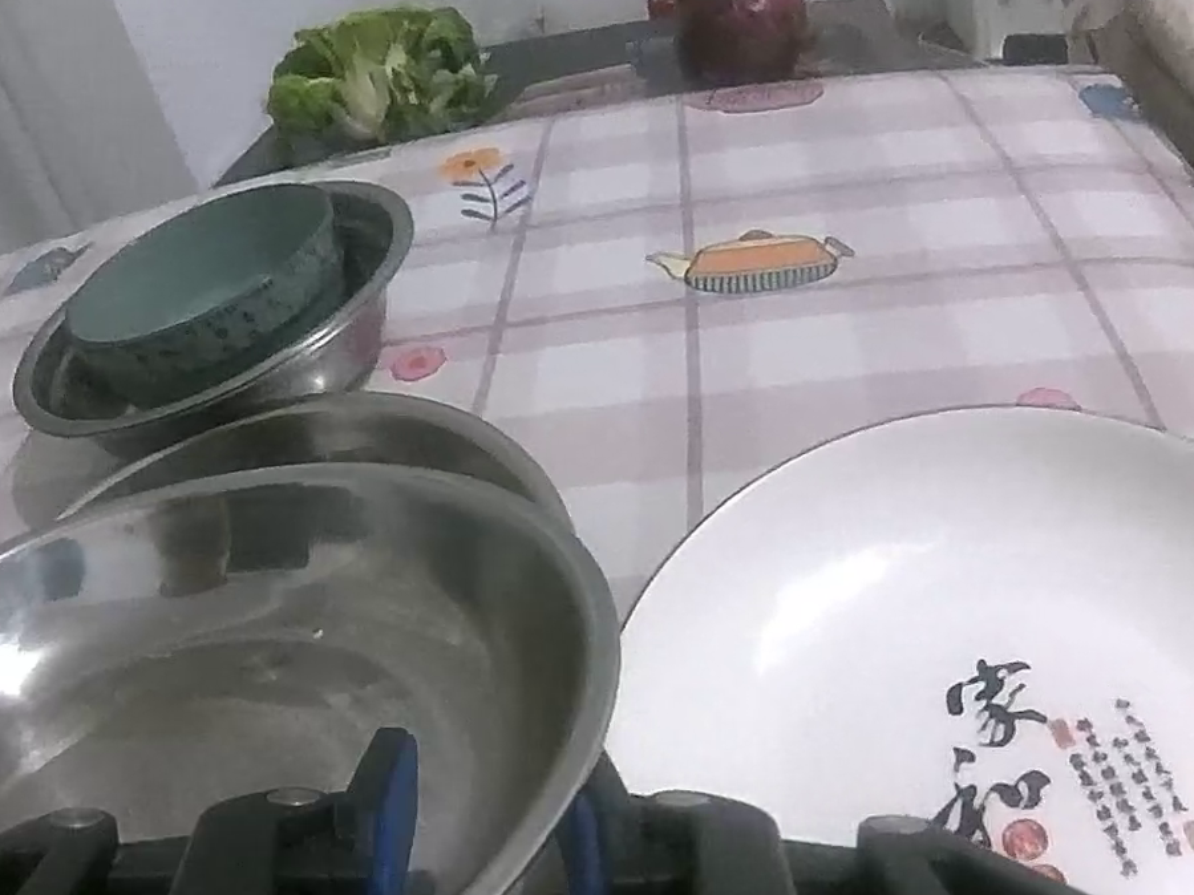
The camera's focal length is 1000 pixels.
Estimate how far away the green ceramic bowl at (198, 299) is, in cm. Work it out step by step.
Physical size ≈ 10.8 cm
Edge pixels: (80, 362), (334, 223)
Size in the image = √((334 − 80)² + (362 − 223)²) = 290 px
Depth = focal length × physical size ÷ size in the image = 1000 × 10.8 ÷ 290 = 37.2 cm
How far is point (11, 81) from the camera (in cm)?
160.6
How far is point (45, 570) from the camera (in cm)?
21.5
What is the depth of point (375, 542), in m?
0.195
